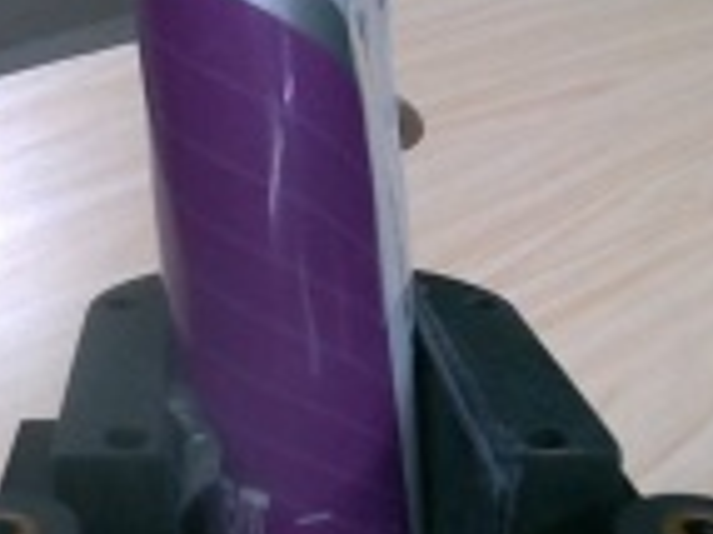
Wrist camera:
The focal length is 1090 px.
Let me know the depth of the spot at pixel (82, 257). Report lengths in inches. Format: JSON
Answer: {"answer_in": 12.1}
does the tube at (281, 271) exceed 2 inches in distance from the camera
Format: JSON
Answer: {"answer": true}
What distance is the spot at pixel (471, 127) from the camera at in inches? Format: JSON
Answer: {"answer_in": 15.5}
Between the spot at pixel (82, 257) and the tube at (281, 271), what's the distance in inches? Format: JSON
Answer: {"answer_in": 9.3}
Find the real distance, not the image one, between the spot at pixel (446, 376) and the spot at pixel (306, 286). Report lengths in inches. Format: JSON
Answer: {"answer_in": 0.6}
